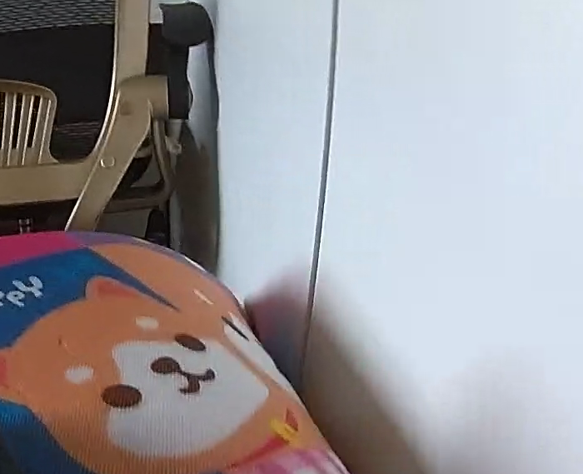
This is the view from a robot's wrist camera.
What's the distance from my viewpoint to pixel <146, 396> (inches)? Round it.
Approx. 10 in
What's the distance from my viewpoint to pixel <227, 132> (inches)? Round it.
Approx. 30 in
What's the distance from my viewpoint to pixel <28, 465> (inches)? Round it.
Approx. 8 in
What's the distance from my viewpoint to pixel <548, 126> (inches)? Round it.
Approx. 8 in
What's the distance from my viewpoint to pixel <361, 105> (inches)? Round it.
Approx. 14 in
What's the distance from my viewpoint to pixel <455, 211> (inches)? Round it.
Approx. 10 in
